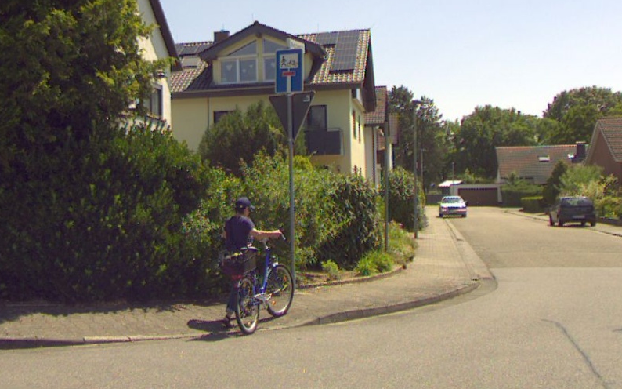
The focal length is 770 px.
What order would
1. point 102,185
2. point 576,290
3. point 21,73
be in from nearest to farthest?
1. point 21,73
2. point 102,185
3. point 576,290

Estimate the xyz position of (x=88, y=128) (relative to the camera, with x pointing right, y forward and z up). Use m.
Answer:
(-2.99, 10.02, 0.85)

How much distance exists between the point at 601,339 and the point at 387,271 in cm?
614

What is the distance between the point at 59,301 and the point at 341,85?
95.9ft

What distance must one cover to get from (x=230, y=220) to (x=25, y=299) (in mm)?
2809

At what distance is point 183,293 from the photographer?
417 inches

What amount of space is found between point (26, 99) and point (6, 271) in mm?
2157

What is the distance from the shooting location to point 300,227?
44.9ft

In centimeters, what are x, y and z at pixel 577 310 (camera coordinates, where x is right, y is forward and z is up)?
(334, 1080, -142)

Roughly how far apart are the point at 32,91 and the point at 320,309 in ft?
14.5

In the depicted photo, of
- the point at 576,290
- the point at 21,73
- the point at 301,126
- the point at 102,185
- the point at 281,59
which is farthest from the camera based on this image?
the point at 301,126

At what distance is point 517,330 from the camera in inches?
358

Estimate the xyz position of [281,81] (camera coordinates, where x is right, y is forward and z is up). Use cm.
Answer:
(-47, 1170, 163)

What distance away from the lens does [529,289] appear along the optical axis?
1279 cm

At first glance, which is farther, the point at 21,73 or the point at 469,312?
the point at 469,312

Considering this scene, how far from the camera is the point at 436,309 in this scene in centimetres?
1055

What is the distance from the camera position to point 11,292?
30.7 feet

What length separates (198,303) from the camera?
10149 mm

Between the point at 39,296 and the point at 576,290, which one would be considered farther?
the point at 576,290

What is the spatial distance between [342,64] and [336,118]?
243cm

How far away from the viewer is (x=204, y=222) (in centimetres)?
1062

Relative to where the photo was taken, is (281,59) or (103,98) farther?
(281,59)

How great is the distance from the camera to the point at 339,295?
11.0m
